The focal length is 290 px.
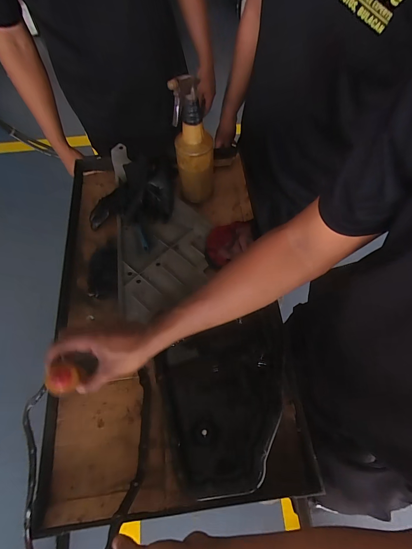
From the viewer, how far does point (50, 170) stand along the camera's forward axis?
7.119ft

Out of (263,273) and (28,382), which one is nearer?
(263,273)

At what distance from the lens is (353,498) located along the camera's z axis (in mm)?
459

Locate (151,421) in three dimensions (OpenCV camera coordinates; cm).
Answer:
(-10.3, 28.0, 54.7)

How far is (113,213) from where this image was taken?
30.10 inches

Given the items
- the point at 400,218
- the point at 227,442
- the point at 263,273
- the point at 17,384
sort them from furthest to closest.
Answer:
the point at 17,384, the point at 227,442, the point at 263,273, the point at 400,218

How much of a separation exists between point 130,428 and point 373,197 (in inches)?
21.22

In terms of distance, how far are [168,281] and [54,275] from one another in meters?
1.836

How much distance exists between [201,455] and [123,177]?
0.698 metres

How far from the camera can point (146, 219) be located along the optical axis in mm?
753

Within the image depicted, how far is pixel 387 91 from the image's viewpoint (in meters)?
0.531

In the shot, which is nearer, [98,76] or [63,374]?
[63,374]

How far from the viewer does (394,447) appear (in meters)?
0.297

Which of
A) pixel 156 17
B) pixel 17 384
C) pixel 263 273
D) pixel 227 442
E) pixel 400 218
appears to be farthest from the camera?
pixel 17 384

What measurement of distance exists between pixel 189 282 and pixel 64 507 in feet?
1.512

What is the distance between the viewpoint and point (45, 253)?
212.4cm

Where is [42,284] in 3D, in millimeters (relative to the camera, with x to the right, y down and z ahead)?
(-1179, 72, 2143)

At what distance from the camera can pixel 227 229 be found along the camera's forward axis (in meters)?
0.731

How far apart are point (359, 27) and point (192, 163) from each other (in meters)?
0.365

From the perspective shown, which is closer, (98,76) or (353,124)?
(353,124)

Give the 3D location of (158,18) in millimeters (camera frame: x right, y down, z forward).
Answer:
(-135, -727, 865)

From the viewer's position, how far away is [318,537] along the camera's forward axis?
11.98 inches

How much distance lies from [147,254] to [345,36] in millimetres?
540
